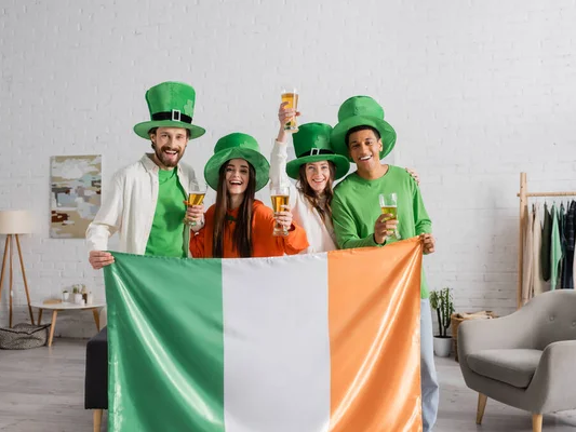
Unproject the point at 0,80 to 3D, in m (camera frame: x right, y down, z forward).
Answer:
(-3.21, -1.51, 6.78)

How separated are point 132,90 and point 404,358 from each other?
15.9ft

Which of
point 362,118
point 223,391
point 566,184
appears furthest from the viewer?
point 566,184

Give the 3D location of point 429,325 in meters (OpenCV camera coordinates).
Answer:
(0.68, 0.52, 2.88)

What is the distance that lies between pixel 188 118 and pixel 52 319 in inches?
159

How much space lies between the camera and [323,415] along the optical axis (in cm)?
238

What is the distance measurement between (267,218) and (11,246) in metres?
4.73

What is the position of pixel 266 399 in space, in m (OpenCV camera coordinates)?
(-0.08, 0.72, 2.37)

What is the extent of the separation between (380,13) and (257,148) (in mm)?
3394

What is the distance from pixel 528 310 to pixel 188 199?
2347 mm

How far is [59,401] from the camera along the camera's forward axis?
4081 mm

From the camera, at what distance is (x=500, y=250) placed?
559cm

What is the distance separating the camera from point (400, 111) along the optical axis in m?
5.77

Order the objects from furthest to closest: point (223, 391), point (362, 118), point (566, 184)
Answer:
1. point (566, 184)
2. point (362, 118)
3. point (223, 391)

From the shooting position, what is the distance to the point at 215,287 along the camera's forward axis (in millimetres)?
2425

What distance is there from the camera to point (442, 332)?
5.56 m

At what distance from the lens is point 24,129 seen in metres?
6.69

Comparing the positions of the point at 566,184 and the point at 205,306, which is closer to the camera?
the point at 205,306

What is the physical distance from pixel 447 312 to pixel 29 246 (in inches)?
176

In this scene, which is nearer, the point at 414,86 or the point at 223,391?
the point at 223,391

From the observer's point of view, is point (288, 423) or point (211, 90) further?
point (211, 90)

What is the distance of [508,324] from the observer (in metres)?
3.72

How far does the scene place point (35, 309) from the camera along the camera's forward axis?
21.8ft
